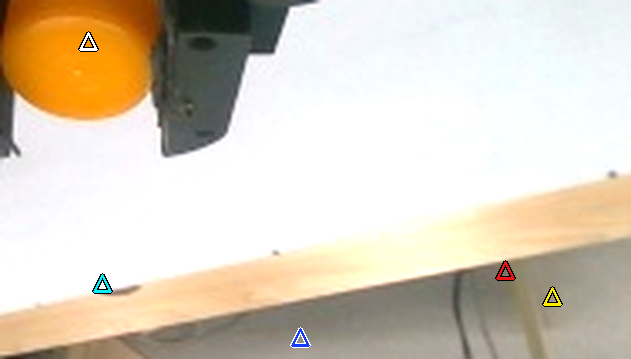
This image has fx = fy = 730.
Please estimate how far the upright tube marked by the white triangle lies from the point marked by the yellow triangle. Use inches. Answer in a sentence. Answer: The upright tube marked by the white triangle and the point marked by the yellow triangle are 80.7in apart.
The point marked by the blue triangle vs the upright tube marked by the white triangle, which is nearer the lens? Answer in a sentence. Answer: Comparing the point marked by the blue triangle and the upright tube marked by the white triangle, the smaller distance from the camera belongs to the upright tube marked by the white triangle.
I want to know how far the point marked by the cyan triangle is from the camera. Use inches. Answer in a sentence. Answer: From the viewpoint of this photo, the point marked by the cyan triangle is 20.3in away.
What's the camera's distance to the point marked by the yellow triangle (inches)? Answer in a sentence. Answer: The distance between the lens and the point marked by the yellow triangle is 79.7in.
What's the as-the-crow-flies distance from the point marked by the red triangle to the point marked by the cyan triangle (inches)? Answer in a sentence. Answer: The point marked by the red triangle and the point marked by the cyan triangle are 56.7in apart.
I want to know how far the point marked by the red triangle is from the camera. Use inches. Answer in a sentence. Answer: The point marked by the red triangle is at a depth of 72.0in.
